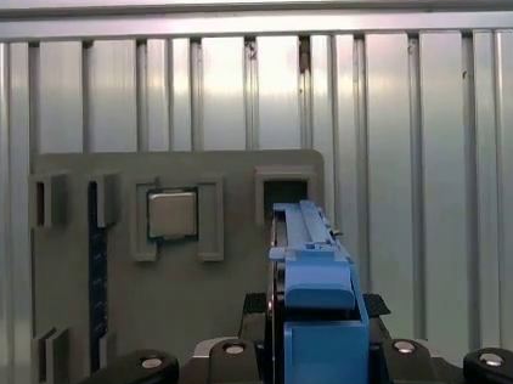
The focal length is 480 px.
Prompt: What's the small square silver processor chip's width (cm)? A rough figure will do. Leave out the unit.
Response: 3

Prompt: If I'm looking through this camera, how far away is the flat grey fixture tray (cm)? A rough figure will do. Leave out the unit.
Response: 34

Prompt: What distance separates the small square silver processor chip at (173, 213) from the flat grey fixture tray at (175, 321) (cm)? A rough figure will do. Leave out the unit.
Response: 8

